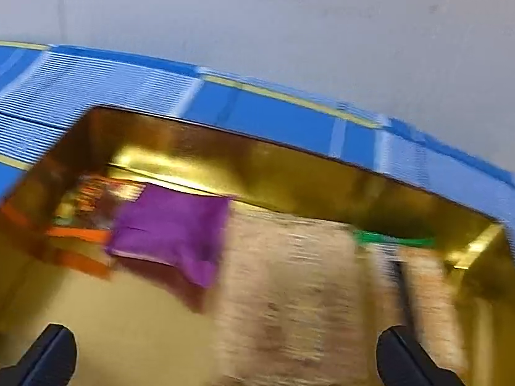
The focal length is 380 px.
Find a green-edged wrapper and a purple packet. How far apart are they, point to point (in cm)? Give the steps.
Green-edged wrapper: pixel (390, 246), depth ~ 20.8 cm
Purple packet: pixel (170, 234), depth ~ 19.1 cm
Difference in the image plane ~ 12.6 cm
Depth difference = 20.8 - 19.1 = 1.7 cm
Straight-line distance = sqrt(difference in the image plane**2 + depth difference**2) = sqrt(12.6**2 + 1.7**2) = 12.7 cm
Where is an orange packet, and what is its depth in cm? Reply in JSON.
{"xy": [89, 212], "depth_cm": 20.3}
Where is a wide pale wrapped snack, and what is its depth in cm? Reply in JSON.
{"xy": [290, 312], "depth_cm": 17.3}
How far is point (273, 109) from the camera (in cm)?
31.6
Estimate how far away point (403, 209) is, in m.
0.212
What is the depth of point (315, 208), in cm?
23.0
